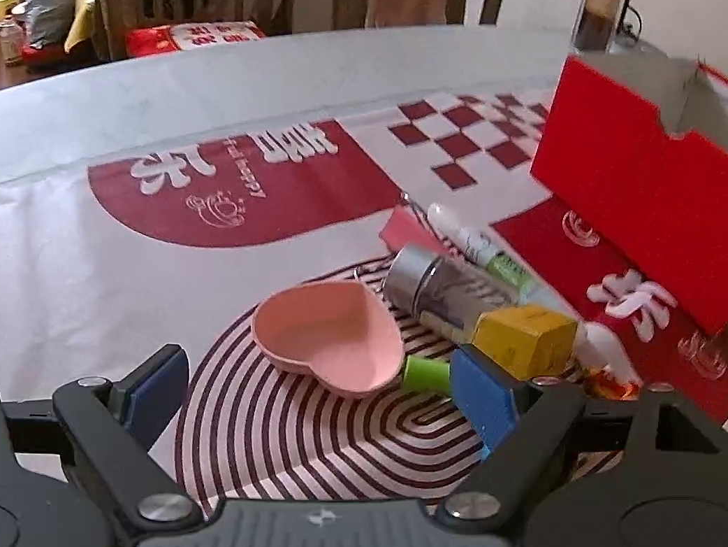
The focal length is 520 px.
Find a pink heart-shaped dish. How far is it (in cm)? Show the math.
Position in the image: (335, 331)
Edge pixels: (264, 301), (402, 361)
Size in the image = √((402 − 264)² + (361 − 301)²) = 150 px
Physical size ≈ 7.5 cm
Depth = focal length × physical size / size in the image = 520 × 7.5 / 150 = 26.0 cm
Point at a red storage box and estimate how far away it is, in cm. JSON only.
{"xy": [665, 154], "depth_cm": 28.6}
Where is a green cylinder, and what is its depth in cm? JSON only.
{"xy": [424, 375], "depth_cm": 23.3}
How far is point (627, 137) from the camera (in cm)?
31.1
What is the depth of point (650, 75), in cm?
41.6
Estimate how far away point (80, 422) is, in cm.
8.1
